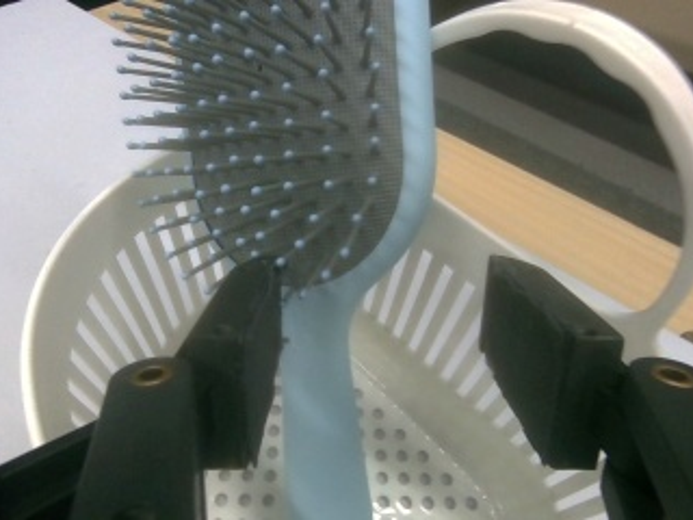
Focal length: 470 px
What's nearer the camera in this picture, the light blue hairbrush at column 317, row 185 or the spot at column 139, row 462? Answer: the spot at column 139, row 462
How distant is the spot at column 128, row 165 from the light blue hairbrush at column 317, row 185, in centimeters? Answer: approx. 22.8cm
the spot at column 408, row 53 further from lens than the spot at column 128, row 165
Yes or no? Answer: no
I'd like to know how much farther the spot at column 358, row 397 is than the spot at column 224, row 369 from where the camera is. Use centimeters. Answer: approx. 13.4cm
